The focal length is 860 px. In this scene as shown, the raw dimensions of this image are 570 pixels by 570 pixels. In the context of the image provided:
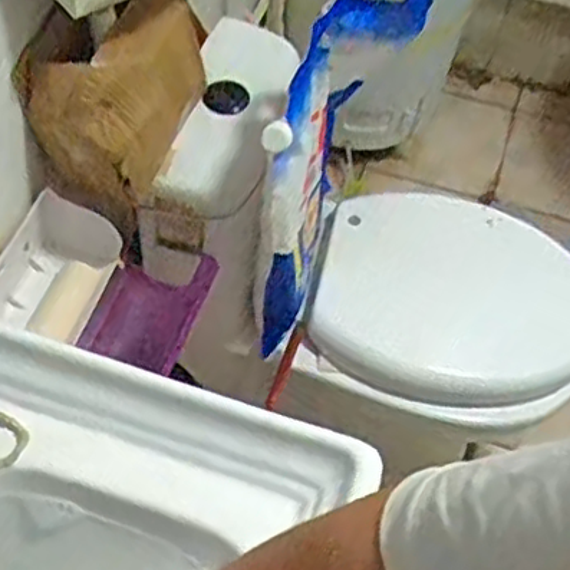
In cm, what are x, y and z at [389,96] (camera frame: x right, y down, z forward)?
(20.8, -37.5, 178.8)

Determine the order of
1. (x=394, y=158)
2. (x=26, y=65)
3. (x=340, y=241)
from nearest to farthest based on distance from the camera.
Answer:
(x=26, y=65)
(x=340, y=241)
(x=394, y=158)

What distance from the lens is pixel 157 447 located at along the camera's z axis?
743 mm

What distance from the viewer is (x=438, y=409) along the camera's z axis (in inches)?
48.82

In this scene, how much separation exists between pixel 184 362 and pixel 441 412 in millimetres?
386

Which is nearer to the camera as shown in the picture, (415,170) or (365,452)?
(365,452)

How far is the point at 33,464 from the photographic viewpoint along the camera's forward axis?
738 mm

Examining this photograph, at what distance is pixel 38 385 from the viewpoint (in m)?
0.762

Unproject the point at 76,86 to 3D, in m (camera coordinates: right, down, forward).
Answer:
(-0.213, -0.201, 0.882)

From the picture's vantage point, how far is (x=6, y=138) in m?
0.891

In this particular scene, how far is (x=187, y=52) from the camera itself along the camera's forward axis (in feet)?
3.249

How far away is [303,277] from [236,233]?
19.8 cm

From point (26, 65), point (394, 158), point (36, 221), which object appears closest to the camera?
point (26, 65)

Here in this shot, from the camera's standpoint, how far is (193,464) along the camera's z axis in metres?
0.739

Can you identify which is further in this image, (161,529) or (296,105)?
(296,105)

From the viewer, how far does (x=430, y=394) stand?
1240mm

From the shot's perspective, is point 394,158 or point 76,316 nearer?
point 76,316

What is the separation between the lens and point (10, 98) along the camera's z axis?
2.872 feet

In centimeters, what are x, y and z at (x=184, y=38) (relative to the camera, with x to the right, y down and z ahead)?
(-11.4, -27.5, 98.3)

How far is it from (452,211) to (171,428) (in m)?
0.746

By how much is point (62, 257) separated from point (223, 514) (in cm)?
43.8

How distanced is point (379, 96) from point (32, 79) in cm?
99.8
